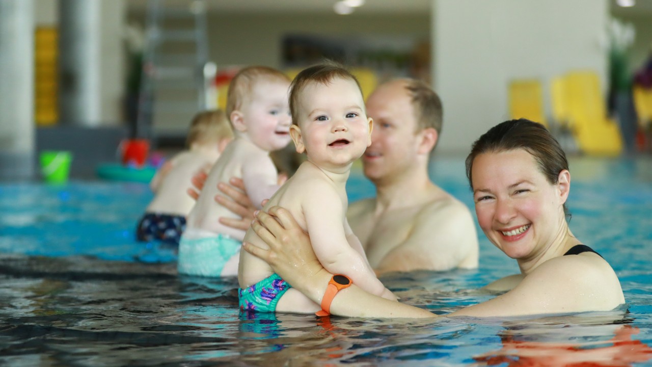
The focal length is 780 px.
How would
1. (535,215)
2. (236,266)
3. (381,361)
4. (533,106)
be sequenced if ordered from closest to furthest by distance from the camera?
1. (381,361)
2. (535,215)
3. (236,266)
4. (533,106)

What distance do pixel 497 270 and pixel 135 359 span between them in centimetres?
253

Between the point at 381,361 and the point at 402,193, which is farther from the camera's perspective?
the point at 402,193

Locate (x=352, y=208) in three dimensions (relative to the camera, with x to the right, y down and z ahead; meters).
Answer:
(0.14, 0.14, 4.27)

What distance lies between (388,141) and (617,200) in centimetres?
512

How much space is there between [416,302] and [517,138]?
0.80 m

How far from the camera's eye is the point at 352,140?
2613 millimetres

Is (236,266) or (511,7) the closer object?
(236,266)

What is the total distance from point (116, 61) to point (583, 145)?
10.8 m

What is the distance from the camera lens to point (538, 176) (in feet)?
8.41

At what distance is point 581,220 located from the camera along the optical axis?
6.85 meters

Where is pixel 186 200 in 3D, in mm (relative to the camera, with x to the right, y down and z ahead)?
(-894, 106, 5020)

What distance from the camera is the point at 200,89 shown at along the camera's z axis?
14414 mm

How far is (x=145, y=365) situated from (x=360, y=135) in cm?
104

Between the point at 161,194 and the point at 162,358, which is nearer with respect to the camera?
the point at 162,358

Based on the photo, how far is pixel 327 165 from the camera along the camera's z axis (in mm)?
2643

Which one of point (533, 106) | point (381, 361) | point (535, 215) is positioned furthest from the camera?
point (533, 106)

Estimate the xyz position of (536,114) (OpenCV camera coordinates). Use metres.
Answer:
(4.76, -1.55, 17.77)

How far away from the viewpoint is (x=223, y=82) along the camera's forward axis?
75.8 ft

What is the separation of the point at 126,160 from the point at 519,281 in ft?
28.1

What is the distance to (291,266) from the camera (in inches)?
103

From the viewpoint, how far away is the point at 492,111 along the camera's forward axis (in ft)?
64.5

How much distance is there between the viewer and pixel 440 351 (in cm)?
220
